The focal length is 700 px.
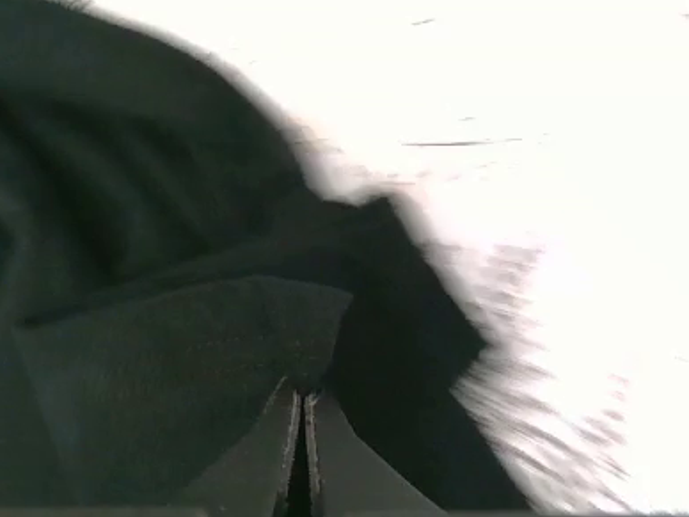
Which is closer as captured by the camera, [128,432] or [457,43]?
[128,432]

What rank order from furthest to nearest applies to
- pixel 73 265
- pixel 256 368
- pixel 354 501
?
pixel 73 265, pixel 256 368, pixel 354 501

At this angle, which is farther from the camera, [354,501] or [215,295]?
[215,295]

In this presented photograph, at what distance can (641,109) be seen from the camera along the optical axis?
0.575 ft

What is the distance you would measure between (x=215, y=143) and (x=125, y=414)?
70 mm

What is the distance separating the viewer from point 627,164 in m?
0.177

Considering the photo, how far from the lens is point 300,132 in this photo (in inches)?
7.61

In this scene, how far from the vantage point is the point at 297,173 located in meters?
0.177

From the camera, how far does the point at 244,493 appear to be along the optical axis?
84 millimetres

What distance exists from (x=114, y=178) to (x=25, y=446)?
72 millimetres

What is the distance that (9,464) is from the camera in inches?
6.59

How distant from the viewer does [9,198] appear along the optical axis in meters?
0.174

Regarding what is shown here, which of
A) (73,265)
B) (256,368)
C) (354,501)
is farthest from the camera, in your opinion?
(73,265)

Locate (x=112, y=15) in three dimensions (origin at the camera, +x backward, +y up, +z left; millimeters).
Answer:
(-203, 70, 67)

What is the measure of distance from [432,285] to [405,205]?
0.027m

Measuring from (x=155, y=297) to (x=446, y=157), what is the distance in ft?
0.271

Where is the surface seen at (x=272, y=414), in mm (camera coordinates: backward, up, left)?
(-118, -27, 12)

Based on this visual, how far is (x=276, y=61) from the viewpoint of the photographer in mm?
194

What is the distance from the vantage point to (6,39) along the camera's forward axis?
0.175 meters

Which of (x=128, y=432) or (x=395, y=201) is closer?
(x=128, y=432)

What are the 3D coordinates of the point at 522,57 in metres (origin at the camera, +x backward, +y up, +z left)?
(-0.180, 0.050, -0.045)

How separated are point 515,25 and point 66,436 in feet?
0.487

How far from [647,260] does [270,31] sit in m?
0.115
